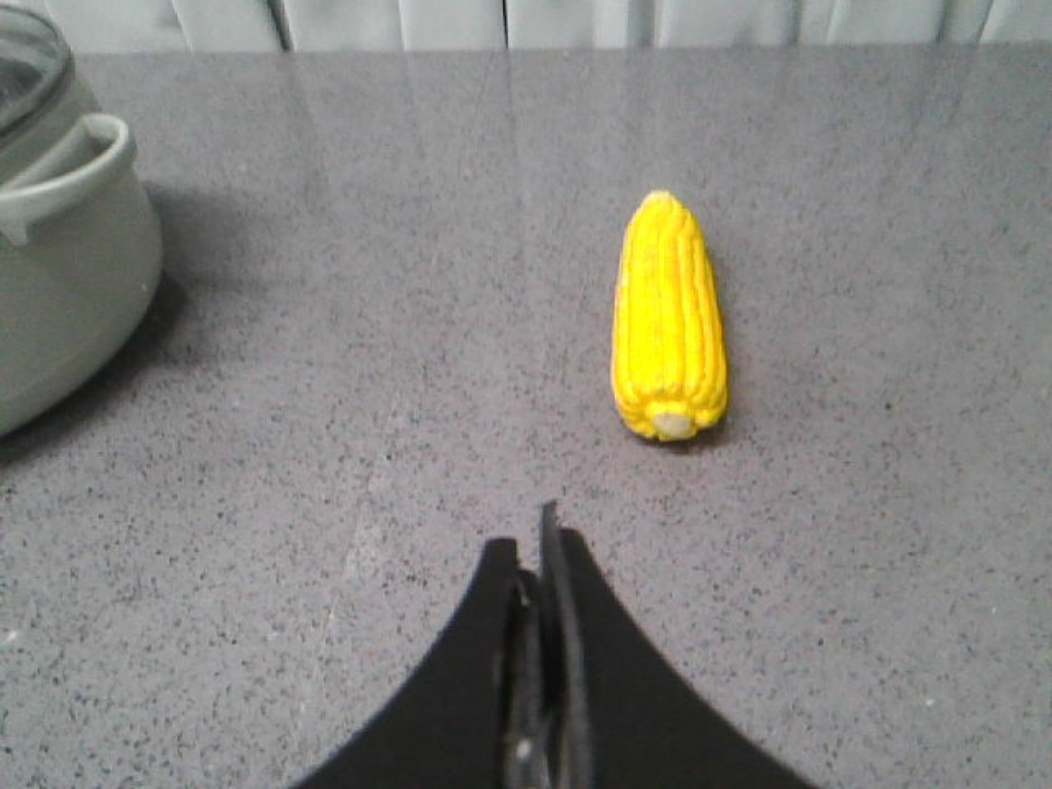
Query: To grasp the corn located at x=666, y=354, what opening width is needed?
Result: About 0.049 m
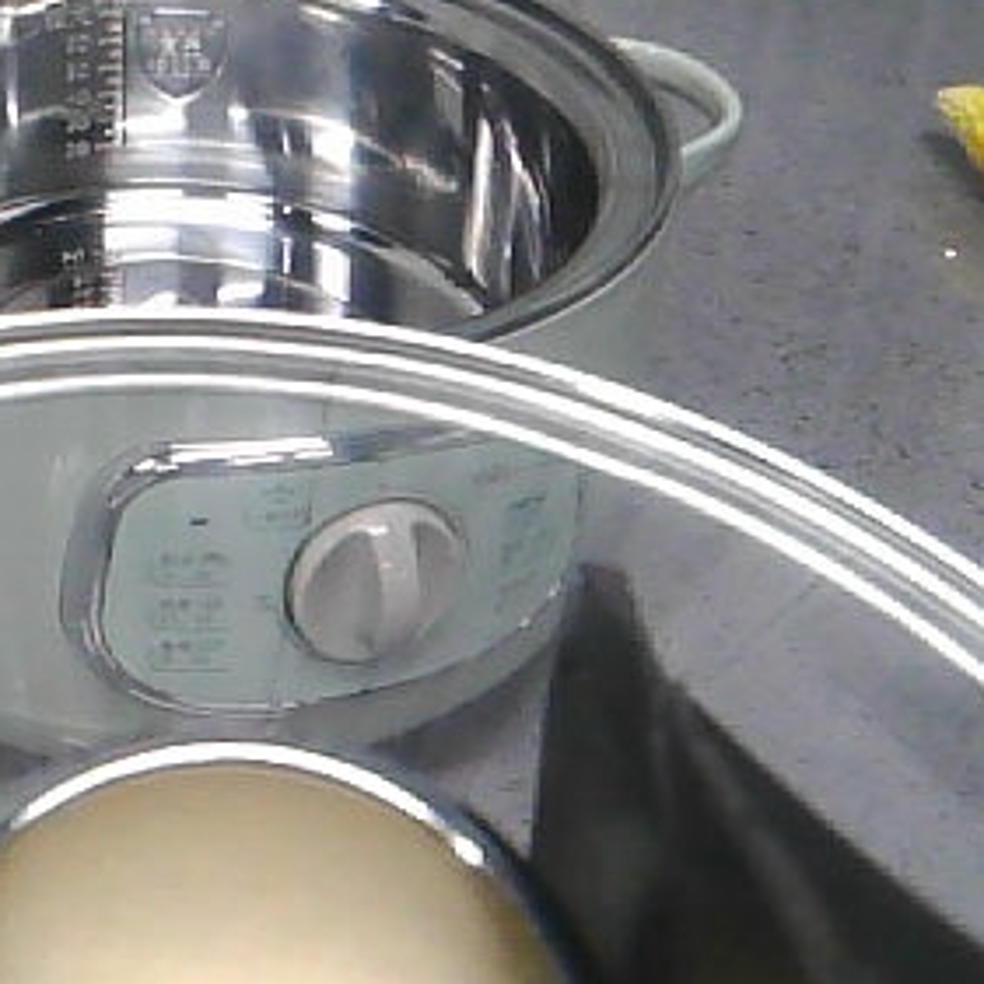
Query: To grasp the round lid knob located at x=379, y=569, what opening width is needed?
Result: About 0.040 m
